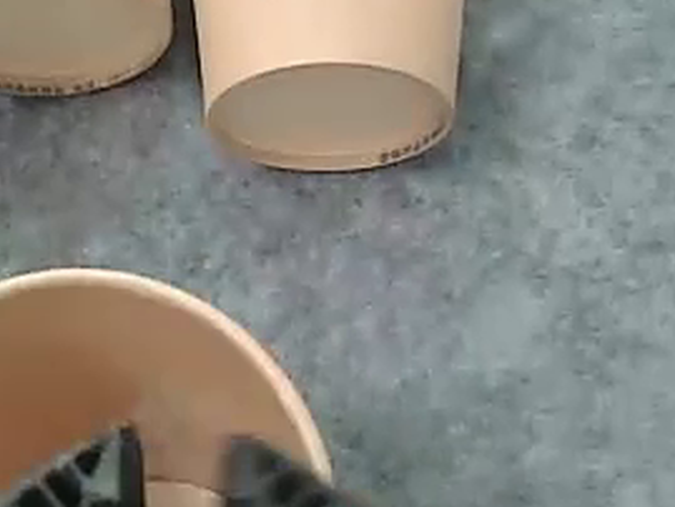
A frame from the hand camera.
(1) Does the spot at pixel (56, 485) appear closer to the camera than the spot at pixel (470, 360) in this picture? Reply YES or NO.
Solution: YES
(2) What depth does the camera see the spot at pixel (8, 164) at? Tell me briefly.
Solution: Close to 27.0 centimetres.
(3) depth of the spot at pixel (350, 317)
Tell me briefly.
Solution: Estimated at 25.7 centimetres.
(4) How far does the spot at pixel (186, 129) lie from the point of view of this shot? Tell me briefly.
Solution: About 27.4 centimetres from the camera.
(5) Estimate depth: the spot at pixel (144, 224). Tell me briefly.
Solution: About 26.4 centimetres.
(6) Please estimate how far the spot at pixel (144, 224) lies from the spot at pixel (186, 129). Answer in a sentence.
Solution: It's about 2.7 centimetres.
